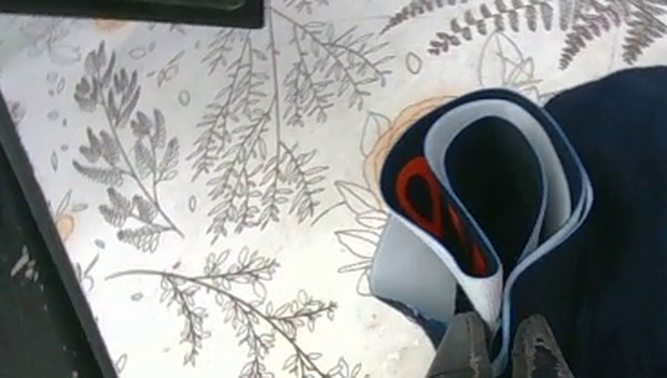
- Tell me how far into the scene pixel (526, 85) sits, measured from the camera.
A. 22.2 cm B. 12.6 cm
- A
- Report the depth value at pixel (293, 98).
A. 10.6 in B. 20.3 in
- A
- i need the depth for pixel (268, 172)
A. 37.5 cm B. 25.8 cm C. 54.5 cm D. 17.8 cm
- B
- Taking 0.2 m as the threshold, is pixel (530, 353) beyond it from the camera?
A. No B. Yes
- A
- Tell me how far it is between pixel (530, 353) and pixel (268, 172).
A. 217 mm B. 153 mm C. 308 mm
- B
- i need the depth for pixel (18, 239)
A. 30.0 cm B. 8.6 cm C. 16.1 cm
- A
